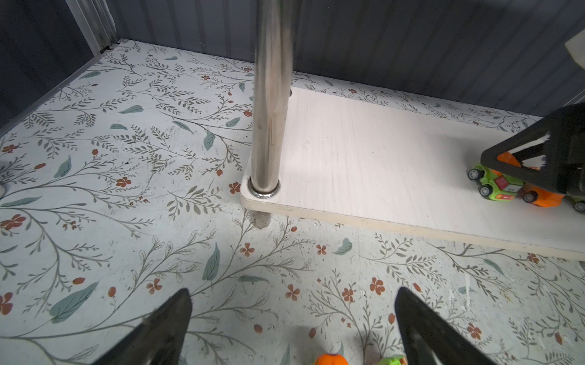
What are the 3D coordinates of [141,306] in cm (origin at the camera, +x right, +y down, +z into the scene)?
(-13.1, 10.1, 17.8)

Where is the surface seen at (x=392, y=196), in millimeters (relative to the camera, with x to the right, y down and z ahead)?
(104, 13, 214)

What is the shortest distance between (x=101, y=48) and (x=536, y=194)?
793 mm

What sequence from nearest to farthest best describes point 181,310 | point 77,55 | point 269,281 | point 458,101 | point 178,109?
point 181,310 < point 269,281 < point 178,109 < point 77,55 < point 458,101

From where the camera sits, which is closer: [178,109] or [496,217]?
[496,217]

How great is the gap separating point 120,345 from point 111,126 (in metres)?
0.327

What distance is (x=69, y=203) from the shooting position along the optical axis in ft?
0.714

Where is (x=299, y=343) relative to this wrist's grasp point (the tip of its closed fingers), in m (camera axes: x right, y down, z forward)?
(0.007, 0.083, 0.088)

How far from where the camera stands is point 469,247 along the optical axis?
0.898 ft

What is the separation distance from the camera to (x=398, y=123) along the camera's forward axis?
299 mm

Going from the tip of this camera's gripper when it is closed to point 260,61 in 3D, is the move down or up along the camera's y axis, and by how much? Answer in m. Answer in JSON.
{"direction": "up", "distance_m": 0.108}

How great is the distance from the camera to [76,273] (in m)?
0.184

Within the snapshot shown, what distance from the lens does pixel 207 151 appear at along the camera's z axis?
292mm

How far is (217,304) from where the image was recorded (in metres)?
0.189

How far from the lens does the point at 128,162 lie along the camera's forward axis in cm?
26.0

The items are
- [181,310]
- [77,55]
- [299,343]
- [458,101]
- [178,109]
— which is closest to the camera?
[181,310]

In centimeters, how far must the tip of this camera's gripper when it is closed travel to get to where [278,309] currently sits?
11.8

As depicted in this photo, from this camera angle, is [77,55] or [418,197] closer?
[418,197]

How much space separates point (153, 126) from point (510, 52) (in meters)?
0.762

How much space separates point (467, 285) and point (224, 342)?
0.272 meters

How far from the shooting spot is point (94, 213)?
21.7 cm

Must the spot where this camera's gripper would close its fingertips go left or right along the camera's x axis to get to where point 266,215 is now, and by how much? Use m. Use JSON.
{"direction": "left", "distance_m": 0.028}

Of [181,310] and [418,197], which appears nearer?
[181,310]

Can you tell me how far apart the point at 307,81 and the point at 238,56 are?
184 mm

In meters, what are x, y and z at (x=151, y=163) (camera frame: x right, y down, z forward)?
(-0.182, -0.023, 0.265)

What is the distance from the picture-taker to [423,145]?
0.276m

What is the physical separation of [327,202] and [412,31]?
1.568 ft
